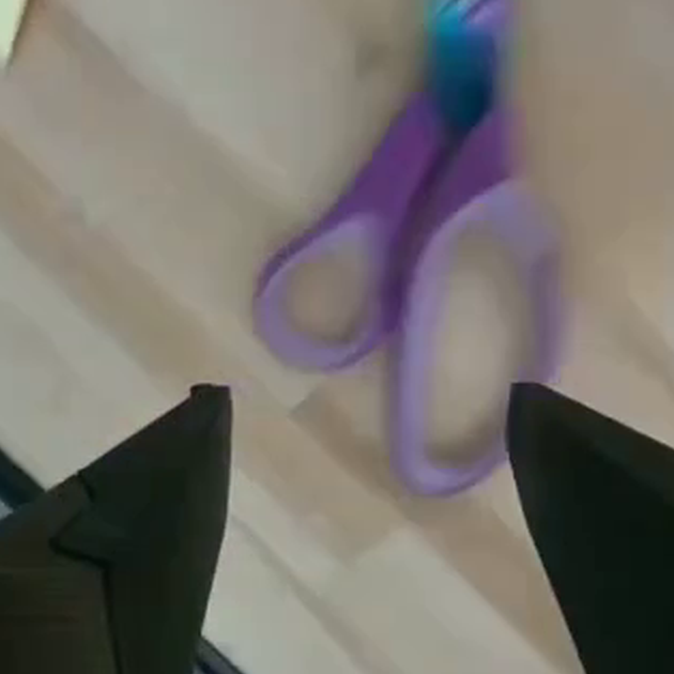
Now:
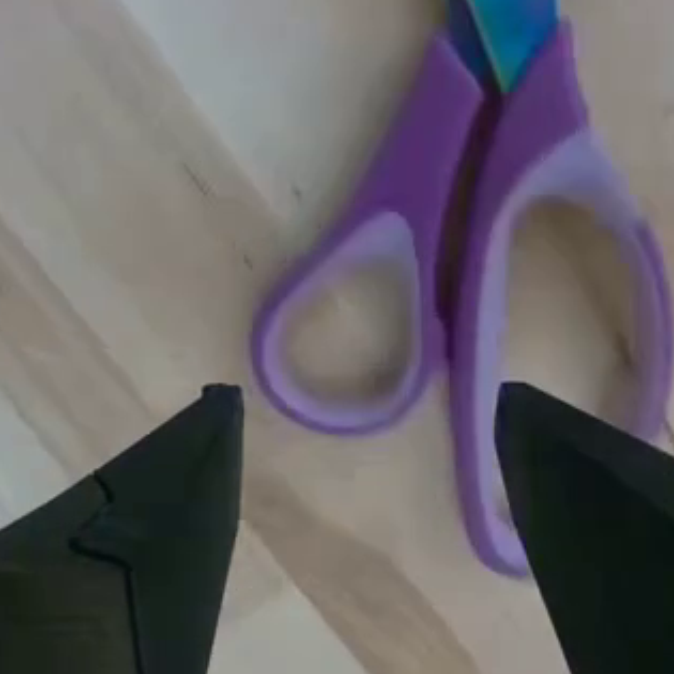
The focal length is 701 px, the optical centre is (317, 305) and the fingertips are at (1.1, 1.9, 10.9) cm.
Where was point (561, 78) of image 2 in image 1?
[494, 141]
